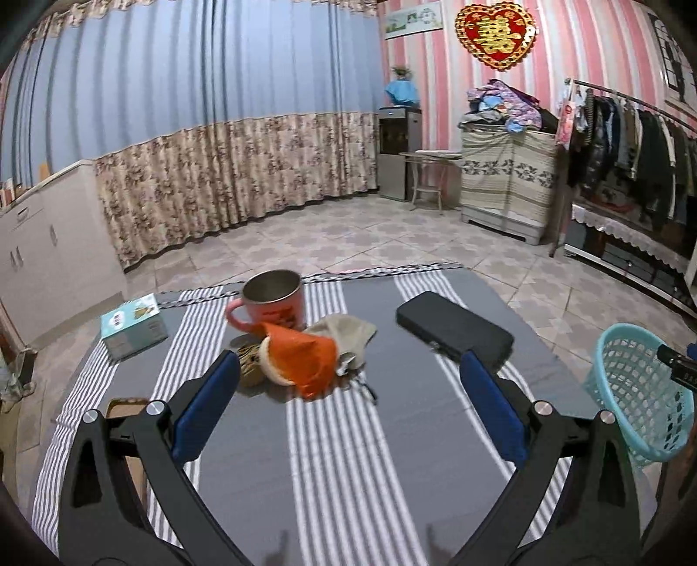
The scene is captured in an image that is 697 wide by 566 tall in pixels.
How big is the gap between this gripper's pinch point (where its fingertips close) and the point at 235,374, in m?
0.06

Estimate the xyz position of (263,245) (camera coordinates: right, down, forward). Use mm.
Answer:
(-604, -226, 1839)

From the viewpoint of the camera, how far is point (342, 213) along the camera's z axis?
2388mm

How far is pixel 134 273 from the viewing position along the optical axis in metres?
1.59

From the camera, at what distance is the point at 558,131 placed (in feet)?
3.80

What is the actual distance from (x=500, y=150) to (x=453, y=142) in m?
0.82

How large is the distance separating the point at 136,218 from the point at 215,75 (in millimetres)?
1296

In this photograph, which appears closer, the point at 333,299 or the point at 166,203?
the point at 333,299

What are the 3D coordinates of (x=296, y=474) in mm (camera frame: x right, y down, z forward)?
(-44, 166, 179)

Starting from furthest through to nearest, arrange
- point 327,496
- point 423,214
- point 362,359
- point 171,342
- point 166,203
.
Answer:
point 423,214, point 166,203, point 171,342, point 362,359, point 327,496

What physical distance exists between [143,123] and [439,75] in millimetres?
2694

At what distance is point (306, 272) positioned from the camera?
4.798ft

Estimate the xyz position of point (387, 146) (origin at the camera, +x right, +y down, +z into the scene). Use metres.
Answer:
(0.410, -1.390, 2.610)

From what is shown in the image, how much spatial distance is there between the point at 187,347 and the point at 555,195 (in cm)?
234.0

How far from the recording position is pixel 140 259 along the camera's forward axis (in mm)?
1774

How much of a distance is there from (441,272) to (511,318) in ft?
0.49

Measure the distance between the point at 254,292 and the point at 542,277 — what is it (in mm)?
1595

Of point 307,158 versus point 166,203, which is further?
point 307,158

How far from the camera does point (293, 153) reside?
2.30 meters

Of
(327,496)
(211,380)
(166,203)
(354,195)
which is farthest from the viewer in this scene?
(354,195)

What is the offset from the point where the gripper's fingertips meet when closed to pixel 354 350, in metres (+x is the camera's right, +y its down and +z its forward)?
(0.007, 0.046, 0.157)

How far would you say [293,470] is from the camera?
182 mm

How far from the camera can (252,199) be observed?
2.23 m

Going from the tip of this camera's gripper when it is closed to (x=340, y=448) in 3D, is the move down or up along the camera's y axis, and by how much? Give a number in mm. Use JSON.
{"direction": "down", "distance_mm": 116}

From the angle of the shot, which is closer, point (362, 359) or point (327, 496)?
point (327, 496)

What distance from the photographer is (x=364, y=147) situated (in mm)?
2690

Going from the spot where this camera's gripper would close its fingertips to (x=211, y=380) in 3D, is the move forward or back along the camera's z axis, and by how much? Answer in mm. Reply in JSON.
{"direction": "back", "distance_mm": 51}
